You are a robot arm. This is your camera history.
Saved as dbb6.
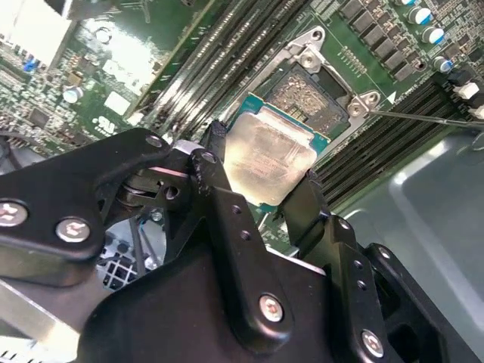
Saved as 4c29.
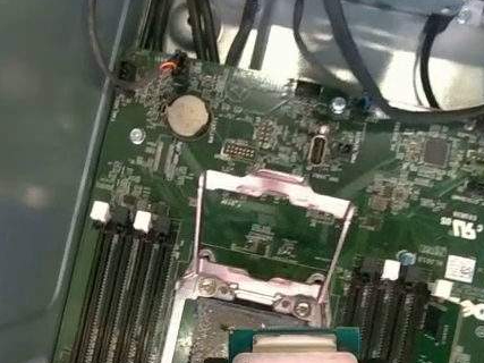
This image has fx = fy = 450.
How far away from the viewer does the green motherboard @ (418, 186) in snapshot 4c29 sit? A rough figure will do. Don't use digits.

Two hundred twenty millimetres

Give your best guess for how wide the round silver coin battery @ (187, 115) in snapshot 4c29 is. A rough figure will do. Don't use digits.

Twenty-one millimetres

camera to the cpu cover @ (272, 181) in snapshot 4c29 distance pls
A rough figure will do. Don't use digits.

Two hundred twenty millimetres

